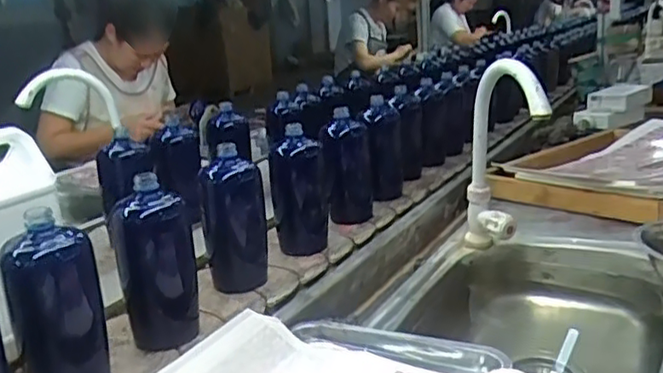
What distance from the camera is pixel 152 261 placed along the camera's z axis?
2.324 feet

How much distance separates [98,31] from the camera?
76.75 inches

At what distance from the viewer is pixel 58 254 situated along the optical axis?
1.956ft

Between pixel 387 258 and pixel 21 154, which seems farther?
pixel 387 258

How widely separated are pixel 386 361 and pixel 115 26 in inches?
65.42

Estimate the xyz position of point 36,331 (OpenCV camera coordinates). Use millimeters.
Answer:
(-282, 139, 609)

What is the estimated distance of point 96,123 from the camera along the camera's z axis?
1.961 meters

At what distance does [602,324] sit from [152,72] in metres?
1.645

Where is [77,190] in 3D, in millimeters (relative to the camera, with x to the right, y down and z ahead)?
(-600, 9, 1504)

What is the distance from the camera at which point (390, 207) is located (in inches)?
44.82

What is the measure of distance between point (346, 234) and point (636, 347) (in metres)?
0.453

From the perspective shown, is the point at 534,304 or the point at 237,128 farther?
the point at 237,128

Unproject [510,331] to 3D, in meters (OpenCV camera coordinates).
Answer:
(0.261, 0.211, 0.927)

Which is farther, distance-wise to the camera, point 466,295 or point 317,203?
point 317,203

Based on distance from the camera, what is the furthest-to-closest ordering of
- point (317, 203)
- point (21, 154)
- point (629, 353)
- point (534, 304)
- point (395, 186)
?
point (395, 186), point (317, 203), point (534, 304), point (629, 353), point (21, 154)

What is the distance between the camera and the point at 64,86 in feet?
6.049

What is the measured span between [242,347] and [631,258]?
578 mm

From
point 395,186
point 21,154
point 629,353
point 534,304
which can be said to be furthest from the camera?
point 395,186

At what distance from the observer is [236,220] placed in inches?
33.55

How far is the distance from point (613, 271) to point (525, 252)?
0.128 m

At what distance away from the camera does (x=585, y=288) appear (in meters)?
0.961

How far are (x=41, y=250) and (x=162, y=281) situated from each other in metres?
0.155

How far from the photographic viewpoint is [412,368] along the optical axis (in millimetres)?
640
